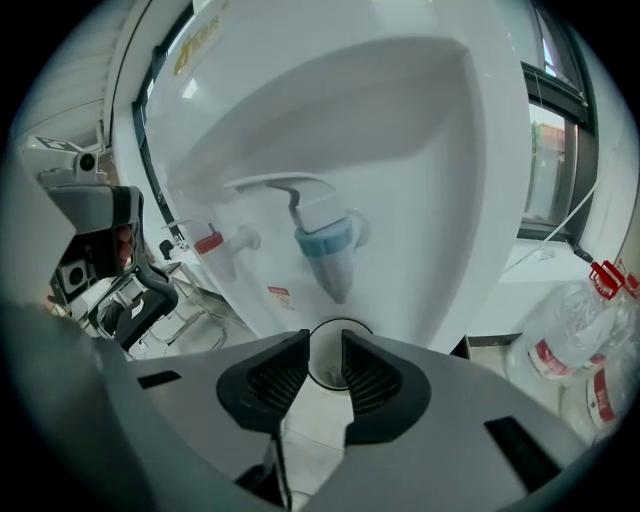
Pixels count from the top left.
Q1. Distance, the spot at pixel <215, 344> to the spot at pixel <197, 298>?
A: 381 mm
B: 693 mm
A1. B

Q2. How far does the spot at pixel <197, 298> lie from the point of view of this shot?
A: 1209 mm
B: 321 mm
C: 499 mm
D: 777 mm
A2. A

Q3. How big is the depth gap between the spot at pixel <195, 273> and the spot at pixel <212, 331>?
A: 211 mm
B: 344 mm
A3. A

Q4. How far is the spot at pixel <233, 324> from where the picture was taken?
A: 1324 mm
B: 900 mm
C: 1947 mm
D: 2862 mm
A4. B

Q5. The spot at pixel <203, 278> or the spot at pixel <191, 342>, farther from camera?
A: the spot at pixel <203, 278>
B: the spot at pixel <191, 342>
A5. A

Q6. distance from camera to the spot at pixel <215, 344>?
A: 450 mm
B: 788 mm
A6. B

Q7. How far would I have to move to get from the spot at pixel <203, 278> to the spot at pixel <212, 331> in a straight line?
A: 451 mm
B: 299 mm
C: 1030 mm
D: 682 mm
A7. A

